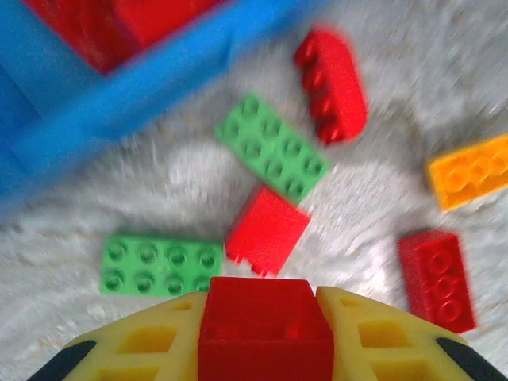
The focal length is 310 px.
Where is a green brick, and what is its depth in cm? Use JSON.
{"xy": [258, 136], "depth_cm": 17.3}
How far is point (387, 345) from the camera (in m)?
0.063
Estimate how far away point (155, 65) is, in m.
0.130
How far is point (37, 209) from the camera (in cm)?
17.6
